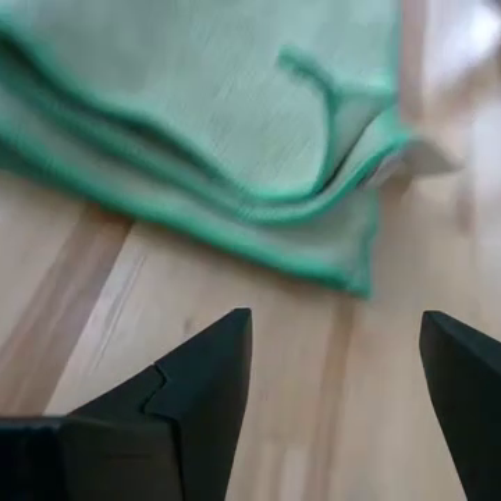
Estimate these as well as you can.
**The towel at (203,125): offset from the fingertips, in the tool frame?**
Left by 0.052 m, up by 0.042 m, forward by 0.098 m

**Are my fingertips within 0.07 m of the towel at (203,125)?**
No

